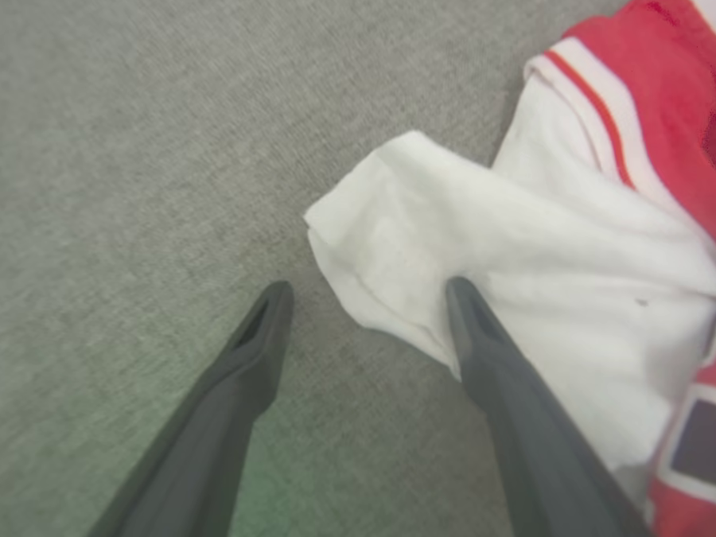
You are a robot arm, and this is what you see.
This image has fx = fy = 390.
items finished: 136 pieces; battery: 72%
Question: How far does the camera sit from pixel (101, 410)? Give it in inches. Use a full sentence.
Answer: The image puts pixel (101, 410) at a depth of 4.0 inches.

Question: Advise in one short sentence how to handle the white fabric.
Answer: Pinch it gently near an edge and lift slowly so it doesn't bunch up.

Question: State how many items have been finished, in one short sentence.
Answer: So far, 136 pieces have been finished.

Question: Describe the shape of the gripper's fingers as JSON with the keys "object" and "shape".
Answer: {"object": "gripper fingers", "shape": "long and narrow with rounded tips"}

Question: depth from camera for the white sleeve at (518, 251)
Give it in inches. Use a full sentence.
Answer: From the lens, the white sleeve at (518, 251) is about 3.8 inches away.

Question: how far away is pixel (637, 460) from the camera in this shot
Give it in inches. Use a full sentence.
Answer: The estimated depth of pixel (637, 460) from the camera is 3.3 inches.

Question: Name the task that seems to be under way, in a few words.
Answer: Handling or folding cloth

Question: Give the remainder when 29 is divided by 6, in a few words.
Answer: A remainder of 5

